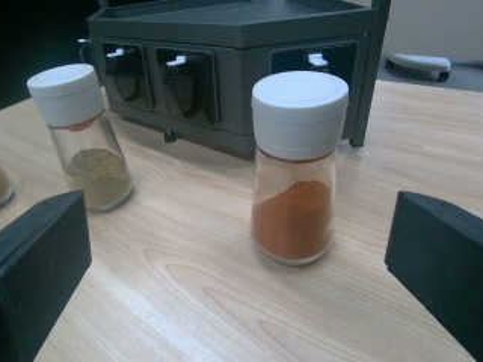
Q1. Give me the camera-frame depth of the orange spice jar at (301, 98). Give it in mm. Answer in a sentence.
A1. The z-distance from the camera to the orange spice jar at (301, 98) is 195mm.

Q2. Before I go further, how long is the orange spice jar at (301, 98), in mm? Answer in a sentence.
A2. In the real world, the longest dimension of the orange spice jar at (301, 98) is about 142mm.

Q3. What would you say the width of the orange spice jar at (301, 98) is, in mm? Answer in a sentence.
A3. The breadth of the orange spice jar at (301, 98) is about 53mm.

